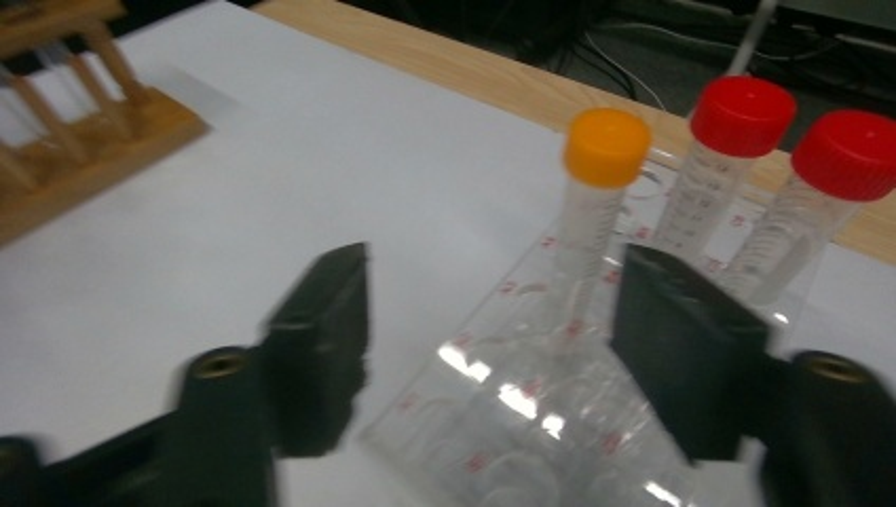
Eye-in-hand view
left or right: which way does the orange-capped tube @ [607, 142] go to reach the cap @ [744, 110]?
Answer: right
Quick one: the cap @ [744, 110] wider than 3.1 centimetres?
Answer: no
